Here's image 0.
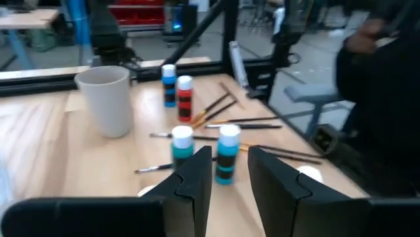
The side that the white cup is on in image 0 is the left.
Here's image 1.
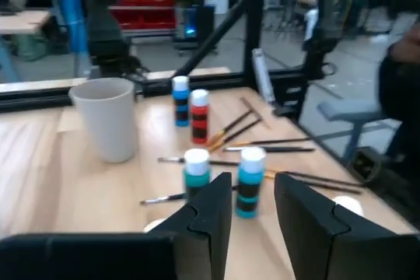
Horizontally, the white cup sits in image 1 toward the left.
